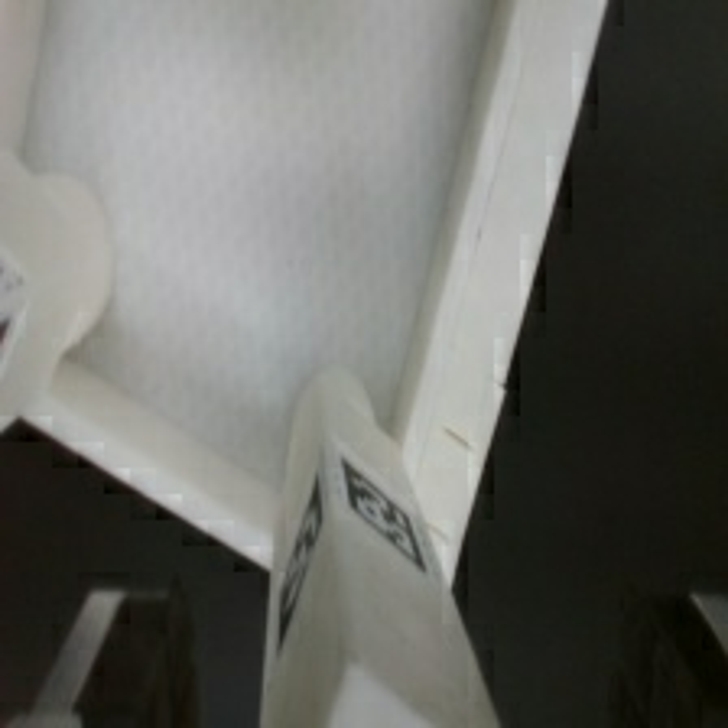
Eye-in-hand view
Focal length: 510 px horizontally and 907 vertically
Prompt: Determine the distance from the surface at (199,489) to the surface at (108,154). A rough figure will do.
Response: Roughly 74 millimeters.

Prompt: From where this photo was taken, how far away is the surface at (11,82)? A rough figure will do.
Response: Roughly 167 millimeters.

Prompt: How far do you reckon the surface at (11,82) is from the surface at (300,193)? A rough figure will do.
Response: Roughly 96 millimeters.

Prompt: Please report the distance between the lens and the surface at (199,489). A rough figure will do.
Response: Roughly 171 millimeters.

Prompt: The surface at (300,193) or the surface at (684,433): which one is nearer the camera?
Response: The surface at (300,193).

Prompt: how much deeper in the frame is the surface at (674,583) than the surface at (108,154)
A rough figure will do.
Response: Roughly 45 millimeters.

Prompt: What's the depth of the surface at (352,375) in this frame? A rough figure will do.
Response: Roughly 196 millimeters.

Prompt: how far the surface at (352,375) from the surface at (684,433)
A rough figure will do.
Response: Roughly 141 millimeters.

